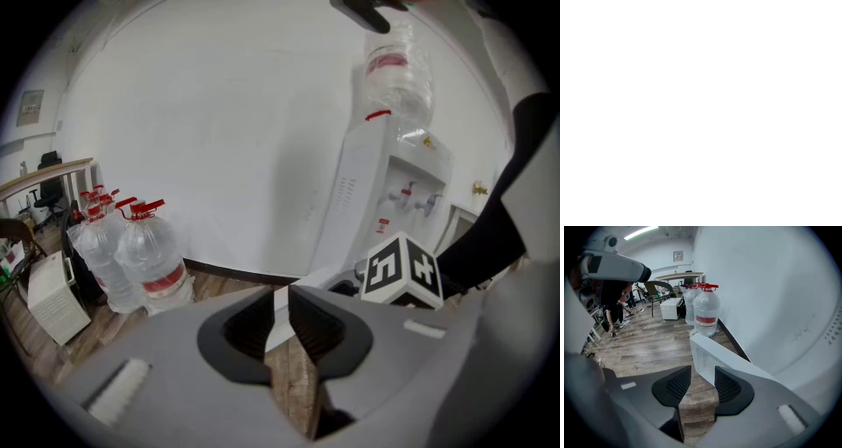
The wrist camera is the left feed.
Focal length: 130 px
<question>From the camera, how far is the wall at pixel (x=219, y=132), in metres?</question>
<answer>0.448 m</answer>
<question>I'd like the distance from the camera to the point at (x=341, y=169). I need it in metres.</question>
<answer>0.466 m</answer>
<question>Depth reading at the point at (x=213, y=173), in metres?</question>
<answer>0.518 m</answer>
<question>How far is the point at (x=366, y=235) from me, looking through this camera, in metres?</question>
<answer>0.333 m</answer>
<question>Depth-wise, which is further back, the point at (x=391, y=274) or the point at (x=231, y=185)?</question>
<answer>the point at (x=231, y=185)</answer>
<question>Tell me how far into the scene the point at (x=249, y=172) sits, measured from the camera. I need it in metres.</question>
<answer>0.517 m</answer>
